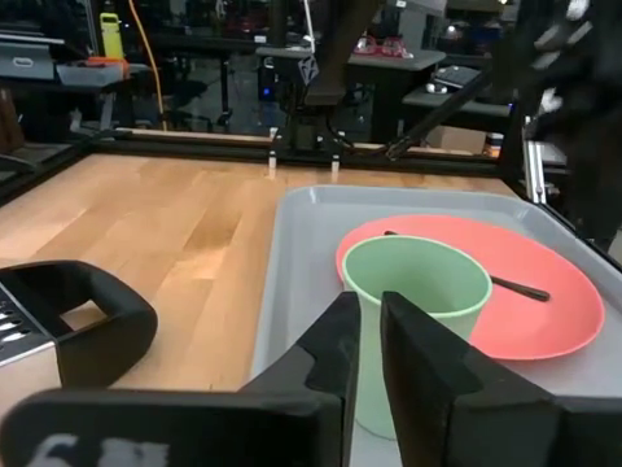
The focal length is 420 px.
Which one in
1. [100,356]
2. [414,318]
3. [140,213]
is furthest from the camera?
[140,213]

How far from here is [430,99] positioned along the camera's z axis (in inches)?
42.64

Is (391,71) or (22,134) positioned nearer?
(391,71)

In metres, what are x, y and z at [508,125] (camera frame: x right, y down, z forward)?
(0.351, -0.192, 0.728)

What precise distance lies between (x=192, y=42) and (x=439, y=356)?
3.490m

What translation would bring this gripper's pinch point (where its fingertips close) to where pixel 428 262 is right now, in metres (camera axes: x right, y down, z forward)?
(0.060, -0.001, 0.156)

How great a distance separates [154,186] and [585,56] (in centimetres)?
55.2

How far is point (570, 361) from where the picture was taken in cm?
33.4

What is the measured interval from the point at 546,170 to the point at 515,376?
0.769 m

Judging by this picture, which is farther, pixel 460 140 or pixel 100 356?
pixel 460 140

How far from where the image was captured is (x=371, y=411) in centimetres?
25.3

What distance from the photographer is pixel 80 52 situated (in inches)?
80.67

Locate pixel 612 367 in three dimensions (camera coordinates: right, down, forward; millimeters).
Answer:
(247, 110, 329)

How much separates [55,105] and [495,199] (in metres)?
3.441

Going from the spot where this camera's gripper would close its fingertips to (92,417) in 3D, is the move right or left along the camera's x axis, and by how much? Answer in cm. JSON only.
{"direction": "left", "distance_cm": 3.4}

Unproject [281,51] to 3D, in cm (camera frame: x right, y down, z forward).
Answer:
(-8.2, -51.9, 120.3)

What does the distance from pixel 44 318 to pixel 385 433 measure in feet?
0.743

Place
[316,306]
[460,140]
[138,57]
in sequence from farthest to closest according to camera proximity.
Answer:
[138,57] → [460,140] → [316,306]

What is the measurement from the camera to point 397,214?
0.590 meters

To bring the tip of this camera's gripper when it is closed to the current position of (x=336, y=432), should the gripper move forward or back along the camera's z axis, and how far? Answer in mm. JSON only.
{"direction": "back", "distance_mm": 65}

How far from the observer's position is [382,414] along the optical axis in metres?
0.250

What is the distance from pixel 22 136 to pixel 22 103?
260 mm

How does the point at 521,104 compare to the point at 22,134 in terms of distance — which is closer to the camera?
the point at 521,104

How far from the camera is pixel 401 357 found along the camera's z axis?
83 mm

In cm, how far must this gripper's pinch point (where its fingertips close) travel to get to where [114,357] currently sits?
24.6

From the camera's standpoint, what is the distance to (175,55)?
3207 mm

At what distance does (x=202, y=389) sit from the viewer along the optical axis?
29.0cm
